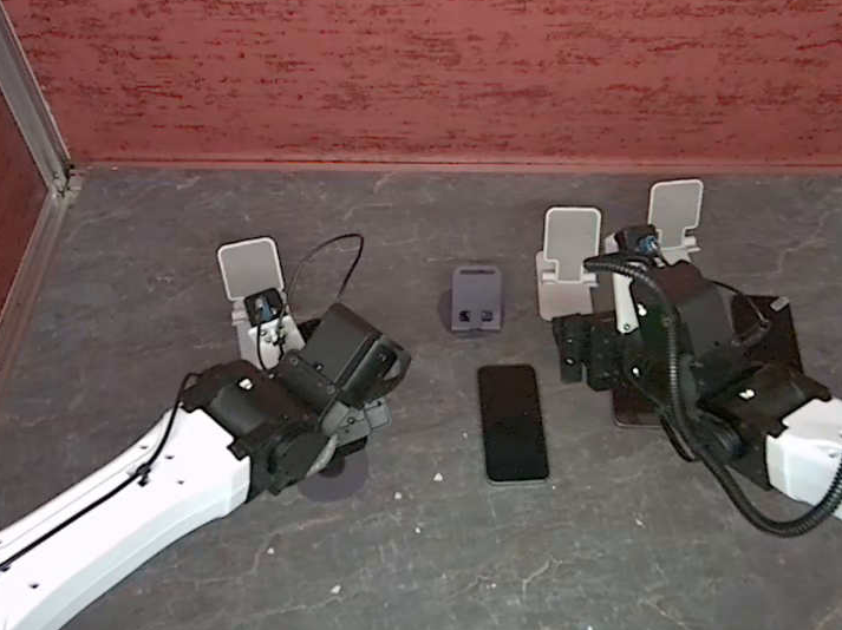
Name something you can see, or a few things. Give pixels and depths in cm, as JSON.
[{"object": "black phone", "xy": [520, 452], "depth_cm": 95.1}]
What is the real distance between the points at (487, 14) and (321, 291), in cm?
40.6
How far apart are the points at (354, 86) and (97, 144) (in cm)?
39.6
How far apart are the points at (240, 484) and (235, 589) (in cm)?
39.0
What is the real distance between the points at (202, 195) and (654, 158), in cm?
65.8
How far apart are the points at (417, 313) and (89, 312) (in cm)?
41.2
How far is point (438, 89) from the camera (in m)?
1.153
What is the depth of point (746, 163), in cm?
126.6
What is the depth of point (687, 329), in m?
0.635
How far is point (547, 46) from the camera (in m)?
1.094
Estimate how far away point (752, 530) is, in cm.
56.2
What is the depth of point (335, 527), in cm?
90.2
